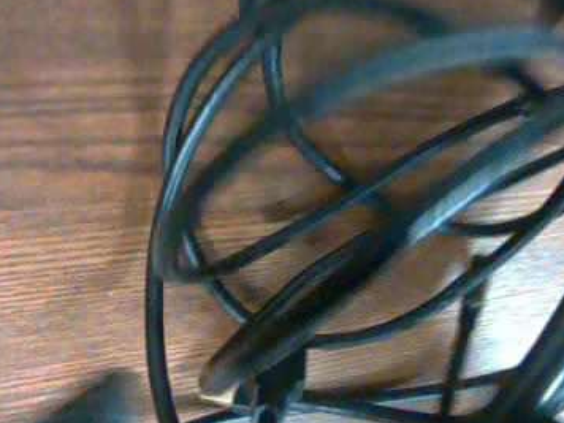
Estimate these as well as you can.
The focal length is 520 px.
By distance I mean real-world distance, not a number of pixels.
What's the length of the vector from the spot at (91, 84) to the spot at (301, 138)? Answer: Estimated: 7.5 centimetres.
Estimate how far from the lens the spot at (327, 376) is. Answer: Depth: 21.4 centimetres.
Give me the range from the camera to the spot at (91, 84). Answer: Close to 17.4 centimetres.
